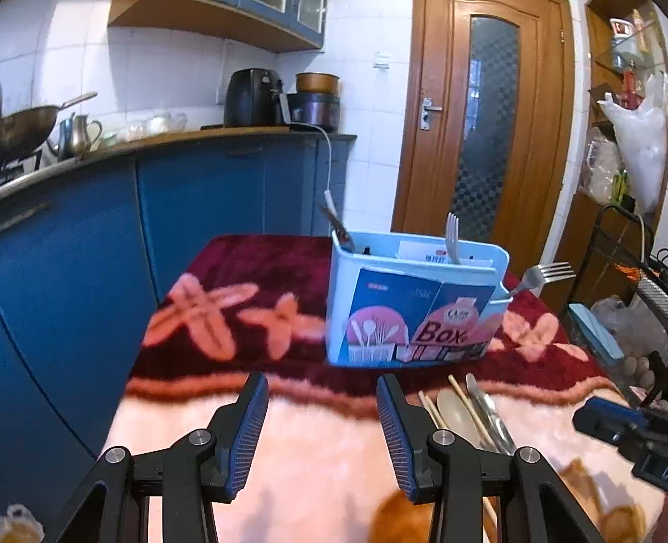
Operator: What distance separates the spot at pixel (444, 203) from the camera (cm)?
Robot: 147.5 centimeters.
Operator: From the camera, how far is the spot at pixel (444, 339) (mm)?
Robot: 260 millimeters.
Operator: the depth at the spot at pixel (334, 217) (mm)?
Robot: 210 millimeters.
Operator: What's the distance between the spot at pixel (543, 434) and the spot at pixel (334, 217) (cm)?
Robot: 27.4 centimeters.
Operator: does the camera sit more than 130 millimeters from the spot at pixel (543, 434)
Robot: Yes.
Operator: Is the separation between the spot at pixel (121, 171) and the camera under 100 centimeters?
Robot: Yes.
